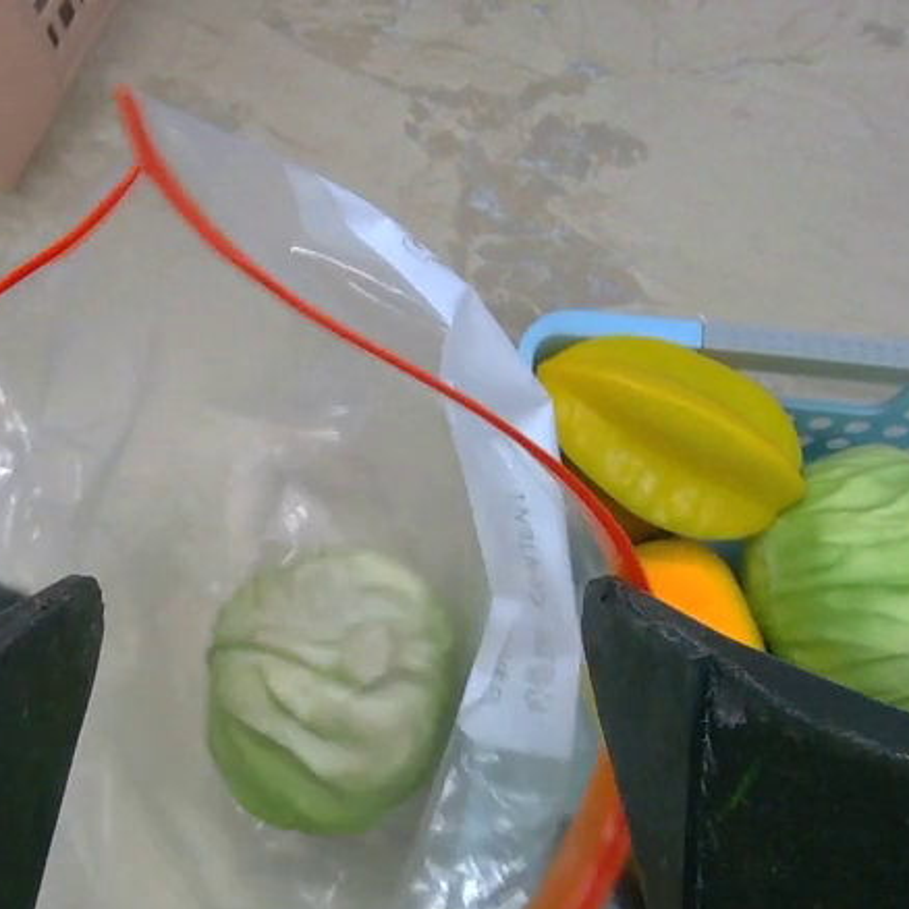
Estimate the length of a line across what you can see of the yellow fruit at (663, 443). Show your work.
True size: about 5.9 cm
Edges: (632, 513), (703, 358)
Size in the image = sqrt((703 - 632)^2 + (513 - 358)^2) = 170 px
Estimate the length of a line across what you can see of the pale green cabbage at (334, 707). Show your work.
True size: about 9.1 cm
Edges: (334, 553), (334, 833)
Size in the image = 833 - 553 = 280 px
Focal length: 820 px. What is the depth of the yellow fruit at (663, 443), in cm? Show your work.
Distance = focal length * true size / size in the image = 820 * 5.9 / 170 = 28.5 cm
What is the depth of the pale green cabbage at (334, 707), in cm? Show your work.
Distance = focal length * true size / size in the image = 820 * 9.1 / 280 = 26.6 cm
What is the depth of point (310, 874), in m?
0.325
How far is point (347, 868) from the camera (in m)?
0.325
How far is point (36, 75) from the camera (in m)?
0.426
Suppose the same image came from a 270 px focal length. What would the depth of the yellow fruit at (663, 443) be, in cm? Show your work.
Distance = focal length * true size / size in the image = 270 * 5.9 / 170 = 9.4 cm
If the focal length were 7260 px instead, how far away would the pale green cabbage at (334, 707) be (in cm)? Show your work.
Distance = focal length * true size / size in the image = 7260 * 9.1 / 280 = 235.9 cm
